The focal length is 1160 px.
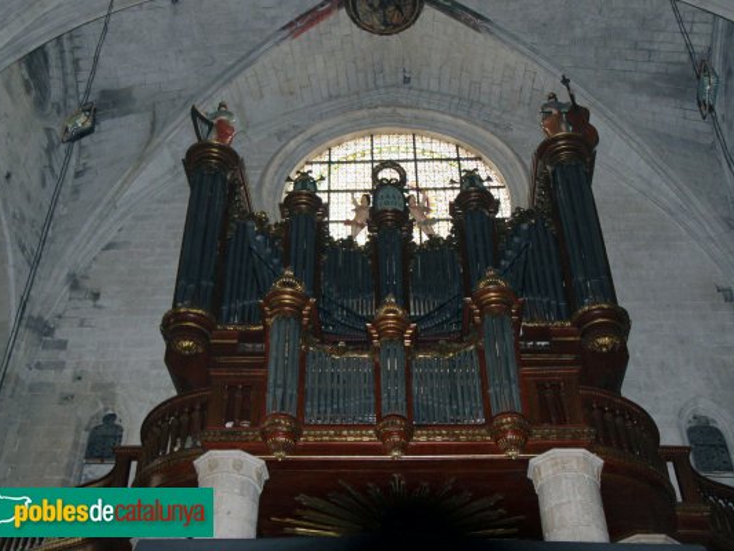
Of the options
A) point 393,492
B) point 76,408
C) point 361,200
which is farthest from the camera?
point 361,200

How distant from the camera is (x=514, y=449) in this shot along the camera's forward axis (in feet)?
33.3

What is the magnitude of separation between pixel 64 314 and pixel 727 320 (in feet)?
29.4

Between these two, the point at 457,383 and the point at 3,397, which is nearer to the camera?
the point at 457,383

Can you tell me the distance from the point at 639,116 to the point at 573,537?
9898mm

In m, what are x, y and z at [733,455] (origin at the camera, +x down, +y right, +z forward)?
(2.18, 4.43, 13.98)

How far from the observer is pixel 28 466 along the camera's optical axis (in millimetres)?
13982

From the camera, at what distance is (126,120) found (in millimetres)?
18065

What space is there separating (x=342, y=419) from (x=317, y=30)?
9413 mm

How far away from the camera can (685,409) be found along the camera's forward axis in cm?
1442

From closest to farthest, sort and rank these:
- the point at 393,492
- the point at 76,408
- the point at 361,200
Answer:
the point at 393,492 → the point at 76,408 → the point at 361,200

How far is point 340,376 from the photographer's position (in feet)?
35.8

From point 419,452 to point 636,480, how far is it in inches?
79.4

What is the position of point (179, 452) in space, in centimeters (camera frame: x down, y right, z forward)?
(160, -169, 1049)

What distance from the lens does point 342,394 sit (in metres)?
10.8

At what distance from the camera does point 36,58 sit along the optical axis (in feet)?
54.9

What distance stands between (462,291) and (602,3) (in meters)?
6.58

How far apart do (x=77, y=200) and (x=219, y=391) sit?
7.42 metres

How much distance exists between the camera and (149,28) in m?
17.7

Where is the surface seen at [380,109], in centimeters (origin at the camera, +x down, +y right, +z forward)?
(-274, 23, 1911)

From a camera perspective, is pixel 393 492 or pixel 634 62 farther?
pixel 634 62

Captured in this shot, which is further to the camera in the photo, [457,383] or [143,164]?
[143,164]

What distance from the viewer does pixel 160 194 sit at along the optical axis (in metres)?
17.7
